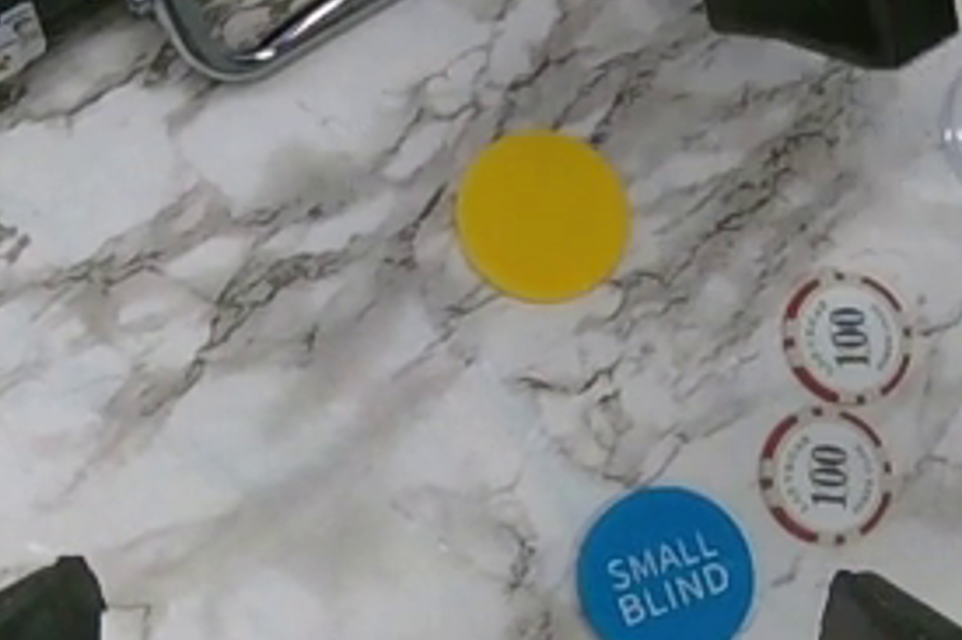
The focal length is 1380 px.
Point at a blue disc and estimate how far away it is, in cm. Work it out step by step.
Location: (666, 564)
Endpoints: (578, 577), (753, 577)
Size in pixels = 753 - 578 = 175 px
Real size ≈ 5.0 cm
Distance from the camera = focal length * real size / size in pixels = 1380 * 5.0 / 175 = 39.4 cm
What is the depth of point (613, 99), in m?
0.406
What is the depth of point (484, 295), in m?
0.388
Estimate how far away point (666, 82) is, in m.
0.411
